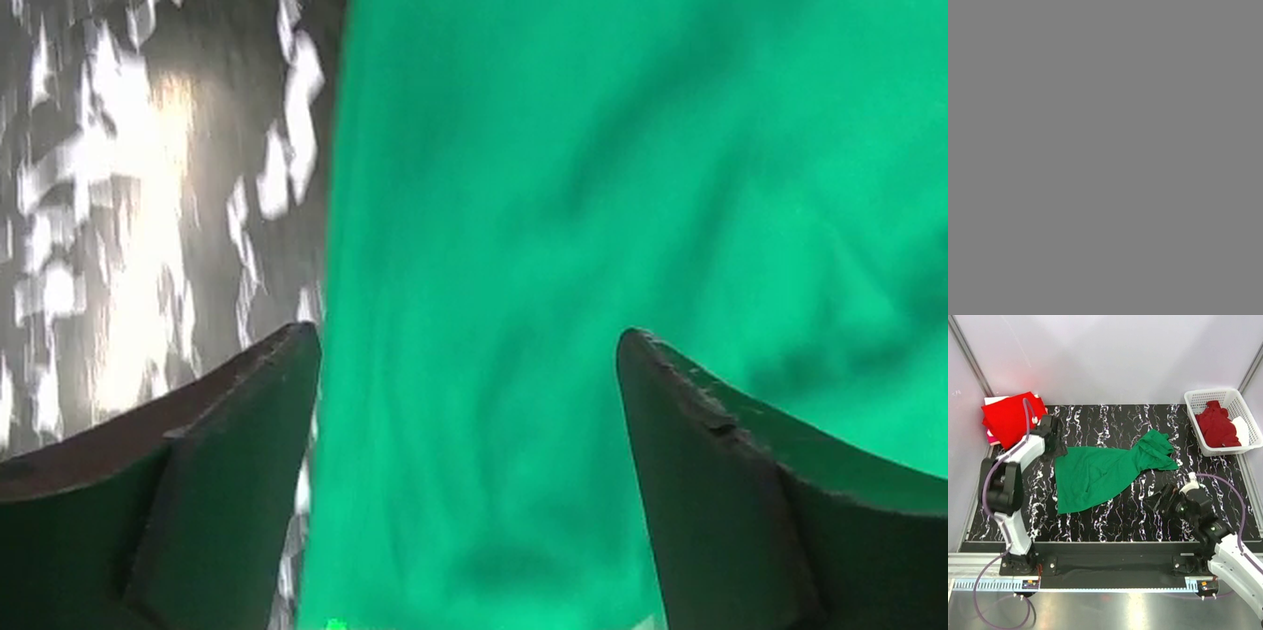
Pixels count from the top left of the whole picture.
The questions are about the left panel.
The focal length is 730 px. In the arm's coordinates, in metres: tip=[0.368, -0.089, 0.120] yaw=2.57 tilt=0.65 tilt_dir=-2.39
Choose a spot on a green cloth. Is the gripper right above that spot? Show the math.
Green cloth: at (624, 159)
Where the gripper would land: (413, 241)
Offset right in the picture: about 0.073 m
Offset up in the picture: about 0.028 m
Picture right, in the arm's axes = (cos(yaw), sin(yaw)) = (cos(2.57), sin(2.57)) = (-0.841, 0.541)
Picture up, in the arm's axes = (-sin(yaw), cos(yaw)) = (-0.541, -0.841)
Move = offset right * picture right + offset up * picture up = 0.073 * (-0.841, 0.541) + 0.028 * (-0.541, -0.841) = (-0.077, 0.016) m
New position = tip + move = (0.368, -0.089) + (-0.077, 0.016) = (0.291, -0.073) m
Distance to move = sqrt((-0.077)^2 + 0.016^2) = 0.079 m
Lined up (within 0.02 m)? 0.079 >= 0.02, so no
